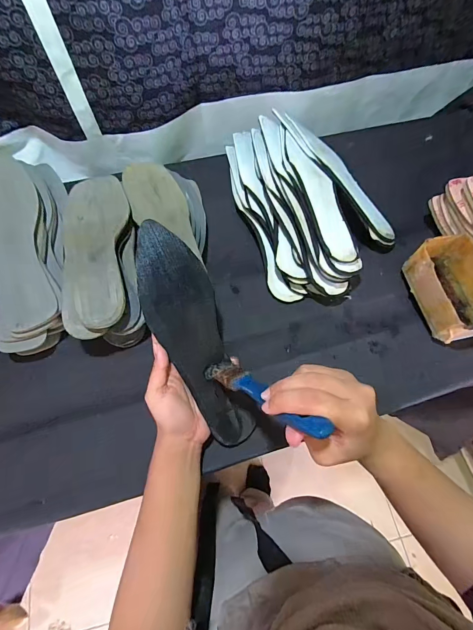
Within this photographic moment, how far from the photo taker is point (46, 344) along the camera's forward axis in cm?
41.0

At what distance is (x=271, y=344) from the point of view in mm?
425

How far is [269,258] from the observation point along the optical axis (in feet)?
1.533

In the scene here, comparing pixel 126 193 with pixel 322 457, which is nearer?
pixel 322 457

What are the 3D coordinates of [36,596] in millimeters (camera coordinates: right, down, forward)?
(-638, 899, 1028)

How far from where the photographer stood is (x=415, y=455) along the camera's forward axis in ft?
0.960

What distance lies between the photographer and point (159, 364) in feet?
1.091

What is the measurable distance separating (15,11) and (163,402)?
0.565m

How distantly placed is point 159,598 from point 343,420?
0.812 ft

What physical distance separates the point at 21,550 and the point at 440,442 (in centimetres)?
113.3

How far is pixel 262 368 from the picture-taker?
0.409 meters

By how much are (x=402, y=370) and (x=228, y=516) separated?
35.8 centimetres

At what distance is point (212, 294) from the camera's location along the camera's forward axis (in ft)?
1.183

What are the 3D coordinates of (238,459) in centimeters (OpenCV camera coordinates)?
(0.2, 16.7, 37.2)

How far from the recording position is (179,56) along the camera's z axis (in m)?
0.557

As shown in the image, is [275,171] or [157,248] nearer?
[157,248]

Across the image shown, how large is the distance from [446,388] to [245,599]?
12.99 inches

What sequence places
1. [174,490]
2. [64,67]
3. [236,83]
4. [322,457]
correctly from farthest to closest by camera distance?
[236,83] > [64,67] > [174,490] > [322,457]

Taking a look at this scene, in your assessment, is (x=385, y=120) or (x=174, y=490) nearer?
(x=174, y=490)

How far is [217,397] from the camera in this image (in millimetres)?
361

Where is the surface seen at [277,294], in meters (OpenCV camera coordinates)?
(0.057, -0.029, 0.451)

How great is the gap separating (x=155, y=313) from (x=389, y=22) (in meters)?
0.740

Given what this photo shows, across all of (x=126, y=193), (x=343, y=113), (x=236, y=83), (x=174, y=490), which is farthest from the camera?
(x=343, y=113)
